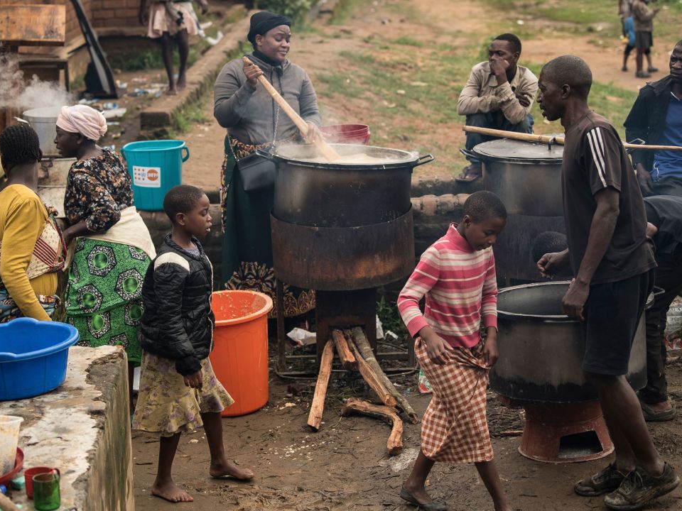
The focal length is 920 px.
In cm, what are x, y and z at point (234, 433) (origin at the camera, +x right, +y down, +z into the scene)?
(-61, 102, 523)

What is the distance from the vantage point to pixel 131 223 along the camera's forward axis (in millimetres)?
4951

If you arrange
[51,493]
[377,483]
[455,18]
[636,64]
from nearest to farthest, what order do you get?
[51,493] → [377,483] → [636,64] → [455,18]

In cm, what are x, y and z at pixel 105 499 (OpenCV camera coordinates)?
(-85, 88, 328)

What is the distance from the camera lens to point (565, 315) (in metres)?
4.34

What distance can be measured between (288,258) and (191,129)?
4895mm

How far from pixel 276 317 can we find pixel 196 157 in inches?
132

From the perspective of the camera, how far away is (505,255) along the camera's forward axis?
583 centimetres

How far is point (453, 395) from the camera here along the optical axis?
3999 mm

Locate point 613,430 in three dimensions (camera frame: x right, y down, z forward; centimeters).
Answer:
(123, 79, 414)

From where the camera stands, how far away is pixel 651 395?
505 cm

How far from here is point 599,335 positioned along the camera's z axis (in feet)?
13.1

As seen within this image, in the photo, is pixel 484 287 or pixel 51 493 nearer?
pixel 51 493

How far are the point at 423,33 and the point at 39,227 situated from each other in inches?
624

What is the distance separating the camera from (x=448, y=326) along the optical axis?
4041mm

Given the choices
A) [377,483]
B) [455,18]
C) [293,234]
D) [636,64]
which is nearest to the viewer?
[377,483]

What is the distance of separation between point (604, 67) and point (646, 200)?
11.6 meters

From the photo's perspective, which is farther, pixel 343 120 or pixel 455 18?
pixel 455 18

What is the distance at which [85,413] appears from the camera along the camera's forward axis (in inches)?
136

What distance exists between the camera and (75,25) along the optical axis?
1278cm

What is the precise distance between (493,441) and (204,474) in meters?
1.52

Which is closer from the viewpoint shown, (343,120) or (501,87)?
(501,87)

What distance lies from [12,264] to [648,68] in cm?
1326
